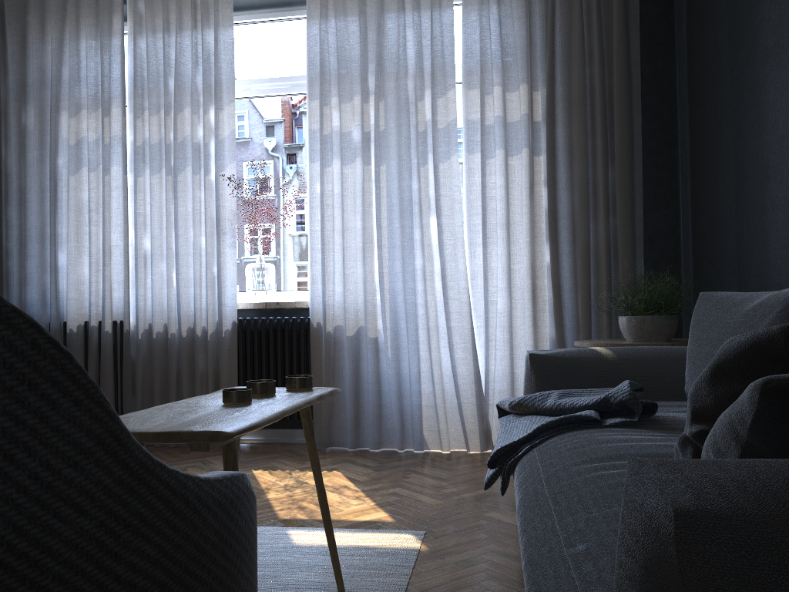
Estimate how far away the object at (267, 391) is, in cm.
164.8
